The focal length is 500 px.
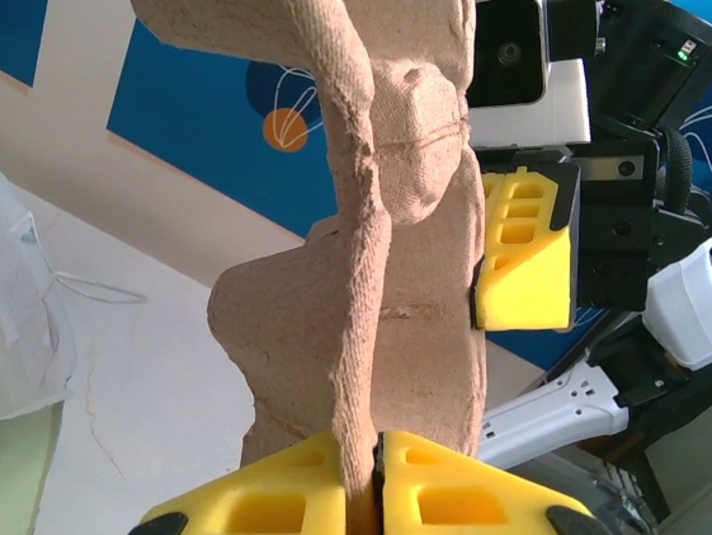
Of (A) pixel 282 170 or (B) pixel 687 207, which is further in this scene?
(A) pixel 282 170

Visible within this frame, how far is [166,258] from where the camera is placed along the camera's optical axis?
798 millimetres

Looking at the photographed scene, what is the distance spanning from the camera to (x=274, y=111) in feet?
2.19

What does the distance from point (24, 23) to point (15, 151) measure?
187 millimetres

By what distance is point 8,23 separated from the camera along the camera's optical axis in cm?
65.9

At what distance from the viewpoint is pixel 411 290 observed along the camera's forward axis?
0.14 m

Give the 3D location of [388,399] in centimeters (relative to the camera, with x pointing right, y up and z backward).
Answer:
(0.9, -3.6, -13.5)

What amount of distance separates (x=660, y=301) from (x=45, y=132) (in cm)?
79.9

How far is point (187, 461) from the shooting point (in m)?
0.53

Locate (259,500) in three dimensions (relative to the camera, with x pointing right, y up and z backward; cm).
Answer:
(-1.4, -3.3, -7.0)

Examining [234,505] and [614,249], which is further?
[614,249]

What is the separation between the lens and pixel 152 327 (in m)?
0.65

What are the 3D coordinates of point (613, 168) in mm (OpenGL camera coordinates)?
(102, 39, -196)

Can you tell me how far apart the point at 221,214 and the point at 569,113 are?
622 millimetres

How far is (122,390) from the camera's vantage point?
1.826 feet

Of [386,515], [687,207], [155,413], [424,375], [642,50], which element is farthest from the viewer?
[155,413]

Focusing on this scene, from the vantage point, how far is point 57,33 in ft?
2.16

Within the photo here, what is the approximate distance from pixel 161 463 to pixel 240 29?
1.757ft

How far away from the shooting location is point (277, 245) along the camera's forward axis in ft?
2.50

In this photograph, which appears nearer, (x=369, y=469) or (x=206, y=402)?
(x=369, y=469)

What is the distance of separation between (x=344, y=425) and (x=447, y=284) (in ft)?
0.26

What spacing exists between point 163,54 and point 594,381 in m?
0.65

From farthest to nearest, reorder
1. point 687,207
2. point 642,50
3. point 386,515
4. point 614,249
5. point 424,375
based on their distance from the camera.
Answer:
point 687,207 → point 642,50 → point 614,249 → point 424,375 → point 386,515
